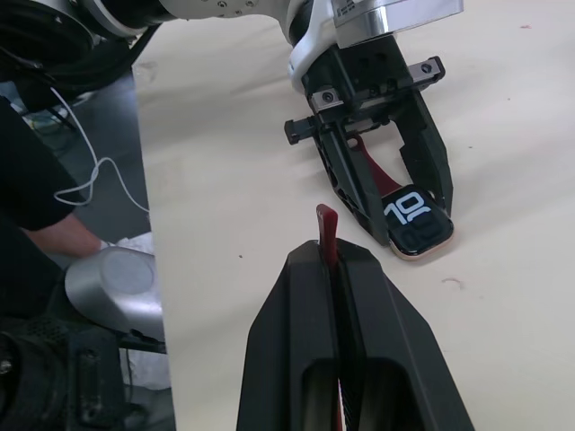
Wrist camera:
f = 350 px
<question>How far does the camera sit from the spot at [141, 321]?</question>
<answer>Approximately 0.369 m</answer>
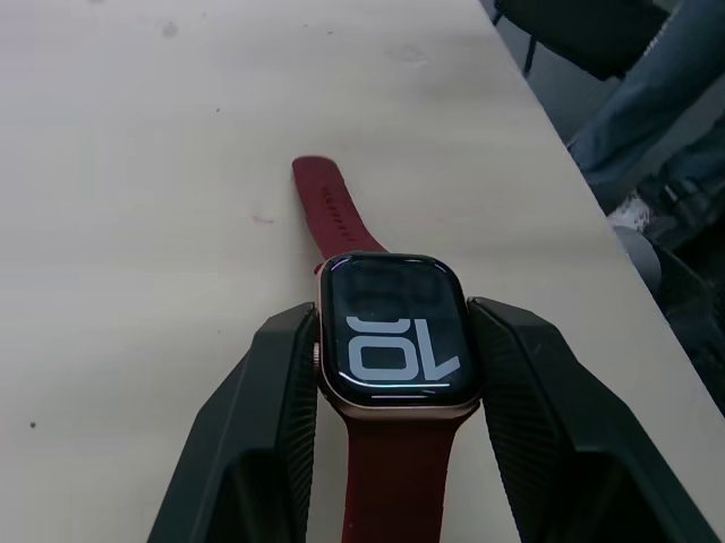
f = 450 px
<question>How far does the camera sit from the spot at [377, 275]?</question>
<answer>Approximately 0.101 m</answer>
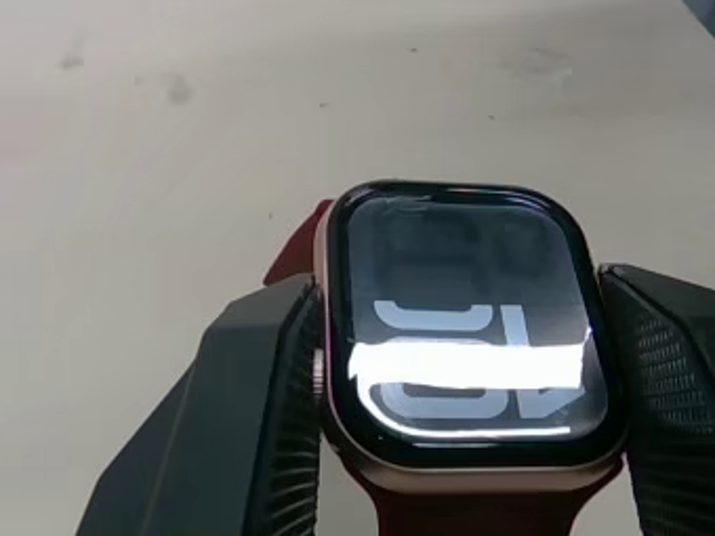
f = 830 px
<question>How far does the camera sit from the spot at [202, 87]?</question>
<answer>Approximately 0.314 m</answer>
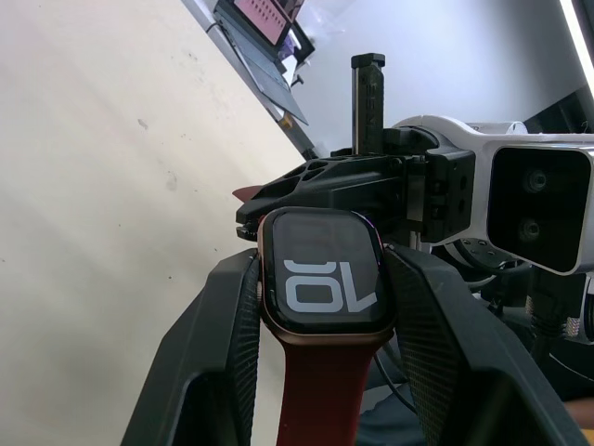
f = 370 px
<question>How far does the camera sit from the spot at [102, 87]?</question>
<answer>Approximately 0.252 m</answer>
